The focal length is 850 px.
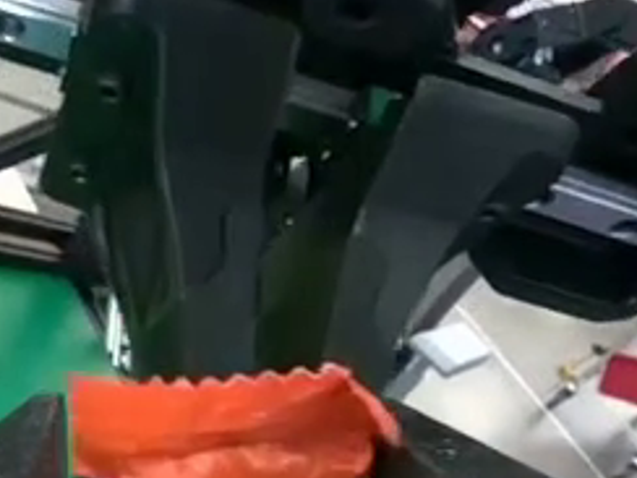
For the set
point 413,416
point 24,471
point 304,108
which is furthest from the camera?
point 304,108

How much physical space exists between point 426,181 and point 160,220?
0.139 feet

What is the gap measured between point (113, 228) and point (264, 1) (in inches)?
1.73

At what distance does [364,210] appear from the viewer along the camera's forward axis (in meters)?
0.14

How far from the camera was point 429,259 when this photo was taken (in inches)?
5.42

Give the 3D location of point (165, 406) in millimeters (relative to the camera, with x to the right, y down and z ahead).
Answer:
(-16, 18, 89)

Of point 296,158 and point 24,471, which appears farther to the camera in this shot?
point 296,158

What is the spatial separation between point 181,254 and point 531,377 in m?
3.95

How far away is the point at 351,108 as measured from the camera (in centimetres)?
15.5

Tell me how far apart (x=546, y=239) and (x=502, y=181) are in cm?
6.1

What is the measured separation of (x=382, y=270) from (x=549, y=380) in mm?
3929

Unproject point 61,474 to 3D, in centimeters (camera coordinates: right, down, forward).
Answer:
(-2.9, 2.6, 9.0)

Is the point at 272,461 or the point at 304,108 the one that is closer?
the point at 272,461

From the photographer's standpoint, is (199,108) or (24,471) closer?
(24,471)

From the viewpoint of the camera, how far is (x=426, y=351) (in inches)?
66.53

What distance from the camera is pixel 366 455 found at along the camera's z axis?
0.10 metres

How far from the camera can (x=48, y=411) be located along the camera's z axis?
0.307ft

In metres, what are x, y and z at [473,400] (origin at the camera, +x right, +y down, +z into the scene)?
(0.598, 0.650, 3.542)

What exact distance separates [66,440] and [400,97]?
0.250 ft

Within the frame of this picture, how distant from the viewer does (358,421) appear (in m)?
0.10

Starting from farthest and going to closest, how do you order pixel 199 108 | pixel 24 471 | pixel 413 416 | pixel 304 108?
pixel 304 108
pixel 199 108
pixel 413 416
pixel 24 471

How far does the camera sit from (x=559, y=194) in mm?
172

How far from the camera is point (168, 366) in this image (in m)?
0.12
